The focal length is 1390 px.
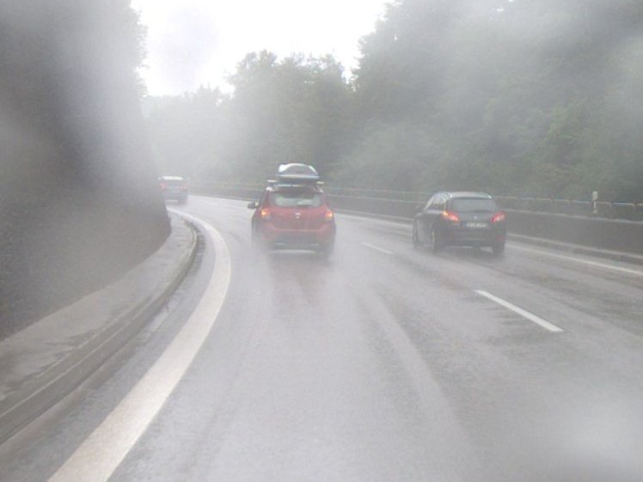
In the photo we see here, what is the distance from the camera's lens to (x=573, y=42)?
7502cm

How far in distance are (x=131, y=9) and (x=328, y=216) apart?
47.7ft

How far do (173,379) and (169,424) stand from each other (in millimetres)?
2144

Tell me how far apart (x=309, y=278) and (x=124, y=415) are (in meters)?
19.3

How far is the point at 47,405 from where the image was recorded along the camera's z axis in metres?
9.48

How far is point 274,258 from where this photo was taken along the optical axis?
94.1 feet

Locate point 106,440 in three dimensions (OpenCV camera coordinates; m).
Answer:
(-1.29, 1.14, 8.49)

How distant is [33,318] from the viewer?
13.2 metres

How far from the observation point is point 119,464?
7.88 metres

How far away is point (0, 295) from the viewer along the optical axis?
1231 cm

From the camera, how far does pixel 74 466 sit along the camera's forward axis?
7.71m

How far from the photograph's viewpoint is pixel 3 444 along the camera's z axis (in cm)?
842

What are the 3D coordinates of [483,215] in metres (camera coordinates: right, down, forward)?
(3.83, -0.58, 32.59)

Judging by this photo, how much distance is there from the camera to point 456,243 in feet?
107

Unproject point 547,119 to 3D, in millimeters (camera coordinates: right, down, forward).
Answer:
(11499, -5882, 69991)
